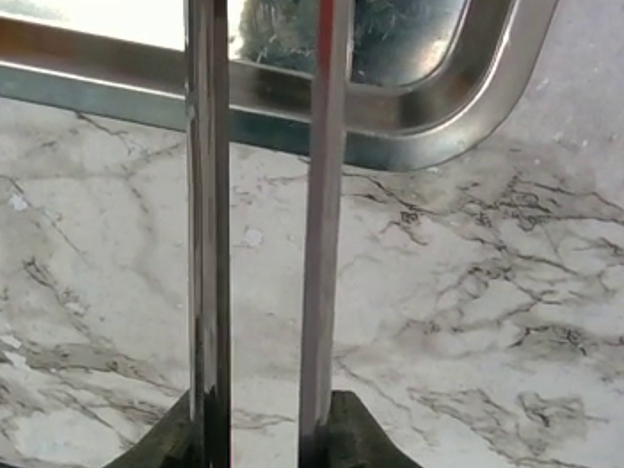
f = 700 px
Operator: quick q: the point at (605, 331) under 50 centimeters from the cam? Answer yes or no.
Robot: Yes
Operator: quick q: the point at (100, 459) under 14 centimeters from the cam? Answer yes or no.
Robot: No
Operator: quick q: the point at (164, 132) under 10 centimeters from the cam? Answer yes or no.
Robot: No
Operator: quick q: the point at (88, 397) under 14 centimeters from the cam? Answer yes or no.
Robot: No
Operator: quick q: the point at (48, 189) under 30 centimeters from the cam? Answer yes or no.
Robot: Yes
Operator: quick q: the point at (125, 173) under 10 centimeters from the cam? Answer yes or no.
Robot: No
